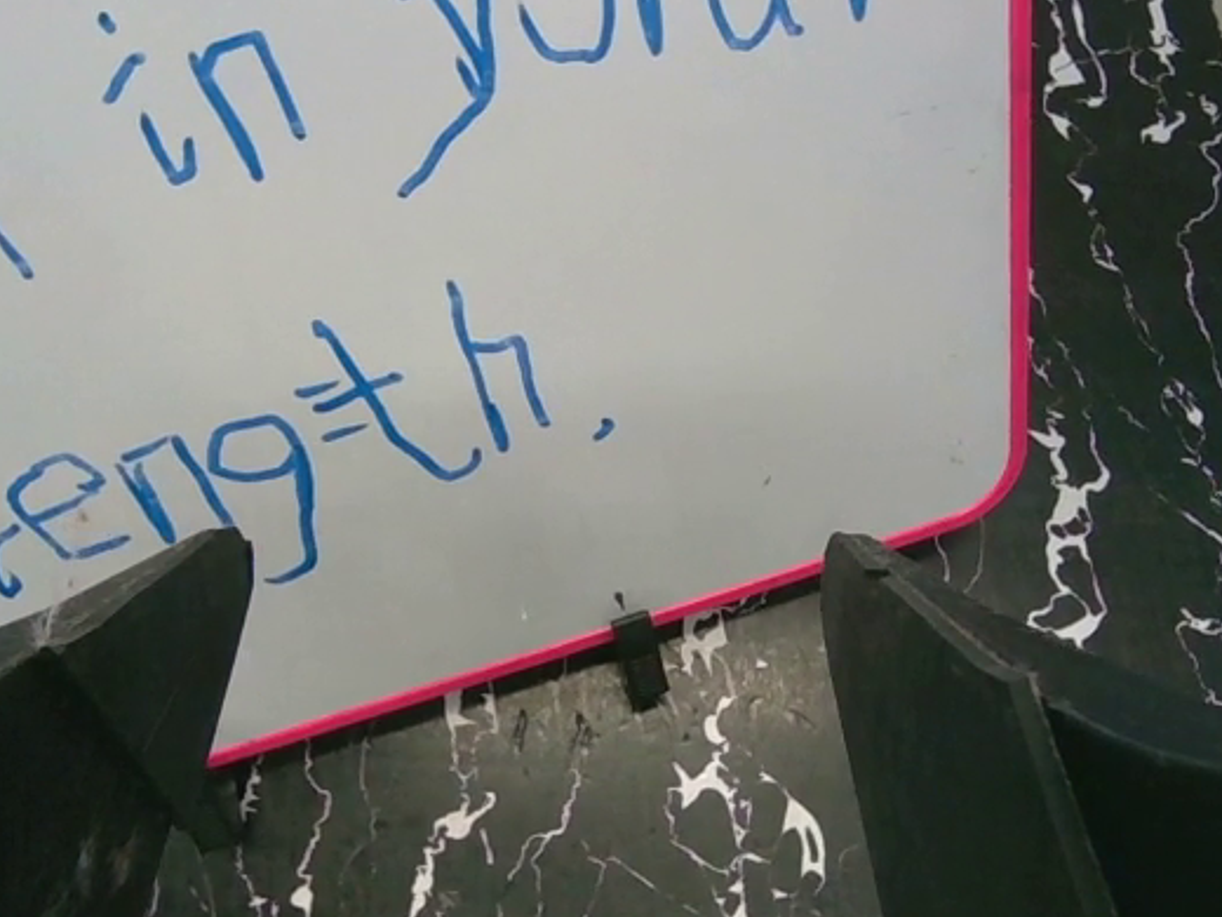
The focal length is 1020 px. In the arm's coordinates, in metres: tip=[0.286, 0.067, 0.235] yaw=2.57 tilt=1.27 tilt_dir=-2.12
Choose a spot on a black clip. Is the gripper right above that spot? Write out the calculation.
Black clip: pixel (640, 645)
Going straight down, the gripper lands at: (596, 732)
Error right in the picture ≈ 0.016 m
Error up in the picture ≈ 0.025 m
Picture right, in the arm's axes = (cos(yaw), sin(yaw)) = (cos(2.57), sin(2.57)) = (-0.841, 0.541)
Picture up, in the arm's axes = (-sin(yaw), cos(yaw)) = (-0.541, -0.841)
Move = error right × picture right + error up × picture up = 0.016 × (-0.841, 0.541) + 0.025 × (-0.541, -0.841) = (-0.027, -0.012) m
Target = tip + move = (0.286, 0.067) + (-0.027, -0.012) = (0.259, 0.055) m
Distance to move = √((-0.027)² + (-0.012)²) = 0.030 m
Lined up (within 0.02 m)? 0.030 ≥ 0.02, so no
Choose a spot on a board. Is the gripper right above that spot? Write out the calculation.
Board: pixel (403, 212)
Going straight down, the gripper lands at: (596, 732)
Error right in the picture ≈ -0.040 m
Error up in the picture ≈ 0.108 m
Picture right, in the arm's axes = (cos(yaw), sin(yaw)) = (cos(2.57), sin(2.57)) = (-0.841, 0.541)
Picture up, in the arm's axes = (-sin(yaw), cos(yaw)) = (-0.541, -0.841)
Move = error right × picture right + error up × picture up = -0.040 × (-0.841, 0.541) + 0.108 × (-0.541, -0.841) = (-0.025, -0.112) m
Target = tip + move = (0.286, 0.067) + (-0.025, -0.112) = (0.261, -0.045) m
Distance to move = √((-0.025)² + (-0.112)²) = 0.115 m
Lined up (within 0.02 m)? 0.115 ≥ 0.02, so no
